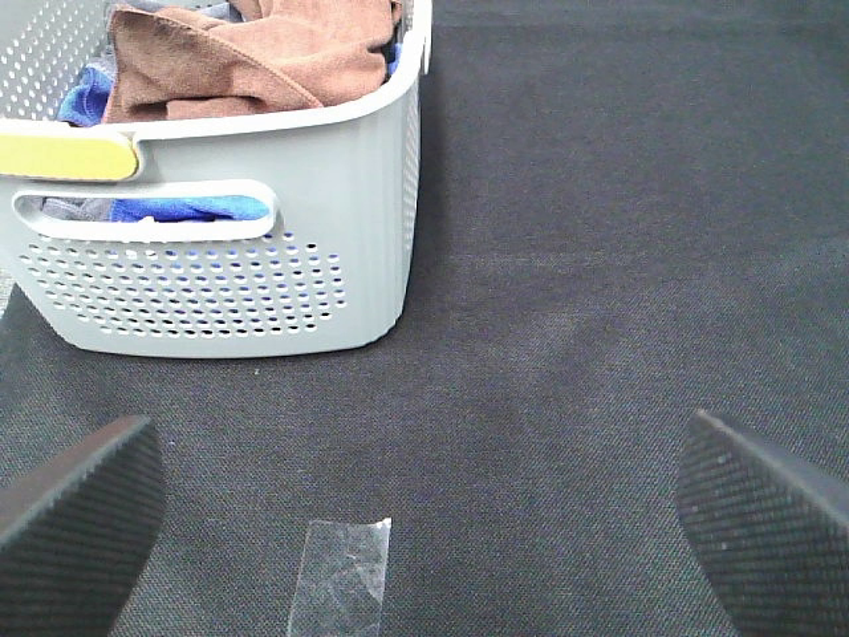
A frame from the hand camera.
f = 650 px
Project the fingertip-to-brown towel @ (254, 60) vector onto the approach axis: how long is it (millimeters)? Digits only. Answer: 354
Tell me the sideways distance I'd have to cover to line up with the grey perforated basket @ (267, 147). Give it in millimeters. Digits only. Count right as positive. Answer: -63
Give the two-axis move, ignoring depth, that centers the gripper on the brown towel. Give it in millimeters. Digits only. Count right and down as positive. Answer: (-104, -60)
